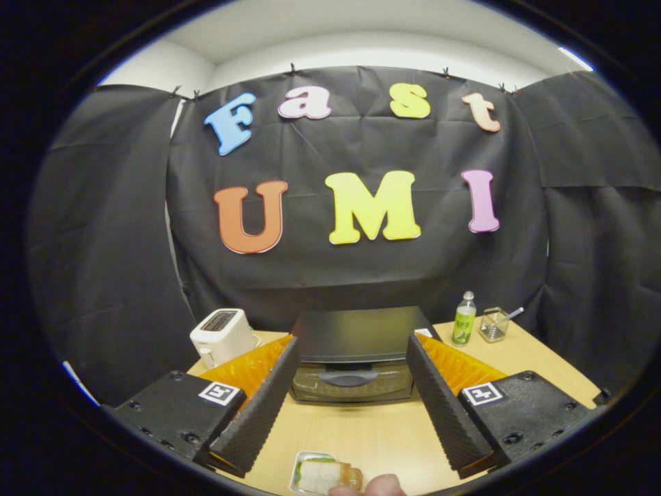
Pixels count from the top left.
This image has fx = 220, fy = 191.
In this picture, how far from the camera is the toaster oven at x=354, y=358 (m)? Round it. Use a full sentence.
The depth of the toaster oven at x=354, y=358 is 0.36 metres.
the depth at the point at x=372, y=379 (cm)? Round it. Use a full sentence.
The point at x=372, y=379 is at a depth of 33 centimetres.
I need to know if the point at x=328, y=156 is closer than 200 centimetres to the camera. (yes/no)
Yes.
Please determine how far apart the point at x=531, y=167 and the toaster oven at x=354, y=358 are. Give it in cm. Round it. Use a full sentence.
Taking depth into account, the point at x=531, y=167 and the toaster oven at x=354, y=358 are 121 centimetres apart.
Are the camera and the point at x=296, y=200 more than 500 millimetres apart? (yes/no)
Yes.
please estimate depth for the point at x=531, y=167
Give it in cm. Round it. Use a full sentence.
The point at x=531, y=167 has a depth from the camera of 66 centimetres.
